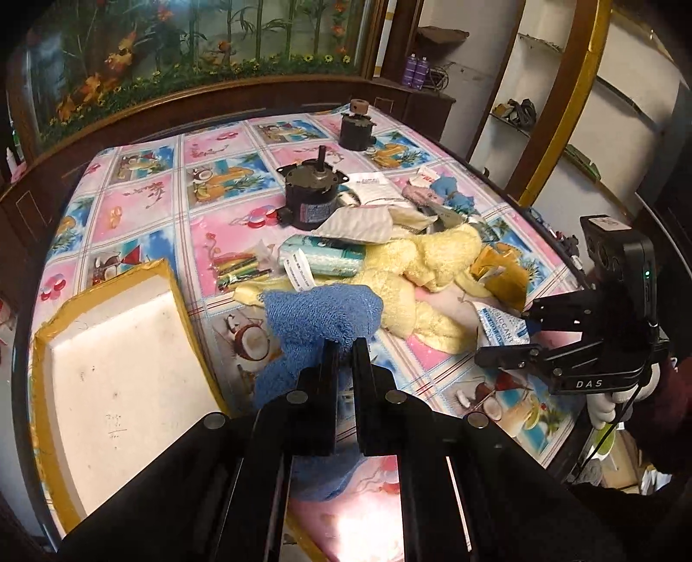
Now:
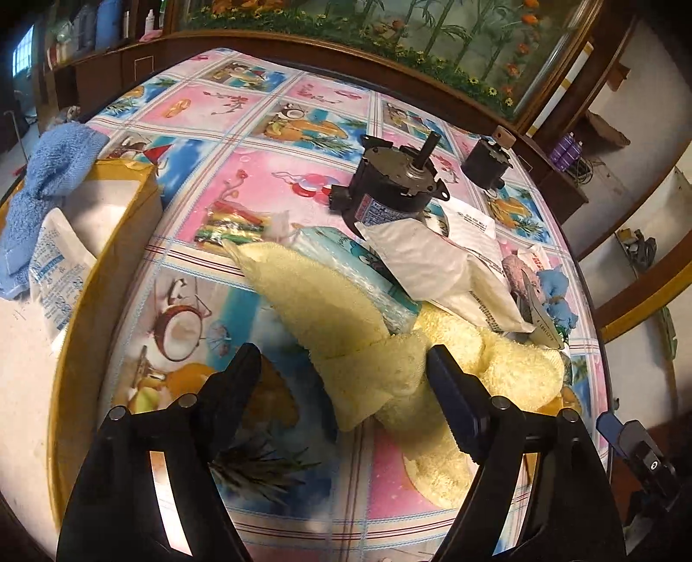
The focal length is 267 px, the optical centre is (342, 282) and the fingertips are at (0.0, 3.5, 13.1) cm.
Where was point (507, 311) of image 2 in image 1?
[419, 219]
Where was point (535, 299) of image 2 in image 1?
[434, 204]
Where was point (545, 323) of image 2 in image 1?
[447, 213]
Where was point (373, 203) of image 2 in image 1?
[308, 207]
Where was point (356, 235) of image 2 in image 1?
[309, 231]
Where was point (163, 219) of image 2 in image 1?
[184, 292]
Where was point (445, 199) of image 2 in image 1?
[347, 180]
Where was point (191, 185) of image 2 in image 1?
[183, 261]
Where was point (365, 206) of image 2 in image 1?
[304, 211]
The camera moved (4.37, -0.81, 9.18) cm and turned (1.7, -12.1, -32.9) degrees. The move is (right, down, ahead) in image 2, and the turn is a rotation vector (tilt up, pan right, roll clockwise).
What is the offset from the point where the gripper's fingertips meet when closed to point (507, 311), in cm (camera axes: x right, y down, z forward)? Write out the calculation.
Match in image 1: (419, 219)
Lens distortion: too large to triangulate
Depth: about 14.5 cm
Right of the camera: about 10.4 cm
Down from the camera: about 1.8 cm
From the fingertips = (right, down, depth) - fingertips = (10.4, 1.8, 14.5) - (0.0, 3.5, 13.1) = (10.4, -1.7, 1.4) cm
Between the fingers? no
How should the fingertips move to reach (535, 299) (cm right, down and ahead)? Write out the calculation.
Match in image 1: (434, 204)
Lens distortion: too large to triangulate
Depth: about 16.7 cm
Right of the camera: about 14.8 cm
Down from the camera: about 1.3 cm
From the fingertips = (right, down, depth) - fingertips = (14.8, 1.3, 16.7) - (0.0, 3.5, 13.1) = (14.8, -2.2, 3.6) cm
Between the fingers? no
